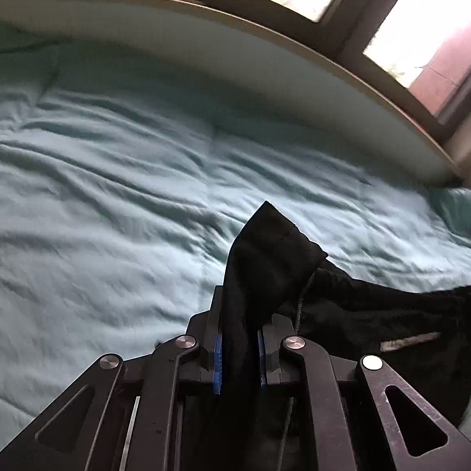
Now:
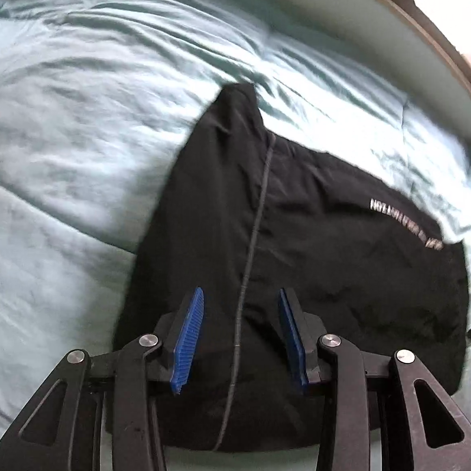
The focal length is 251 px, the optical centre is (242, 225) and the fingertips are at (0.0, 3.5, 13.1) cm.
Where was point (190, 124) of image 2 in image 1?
[148, 313]
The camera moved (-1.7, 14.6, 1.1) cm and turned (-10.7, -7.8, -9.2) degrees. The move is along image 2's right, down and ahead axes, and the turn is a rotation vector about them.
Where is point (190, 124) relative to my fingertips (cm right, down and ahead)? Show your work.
Match in image 1: (148, 313)
Lens distortion: too large to triangulate
Estimated depth ≈ 26.3 cm
Right of the camera ≈ -5.8 cm
Down from the camera ≈ -11.4 cm
Offset = (right, down, depth) - fingertips = (-5.8, -11.4, 26.3) - (0.0, 3.5, 13.1) = (-5.8, -14.9, 13.2) cm
Would closing now pinch that exact spot? no
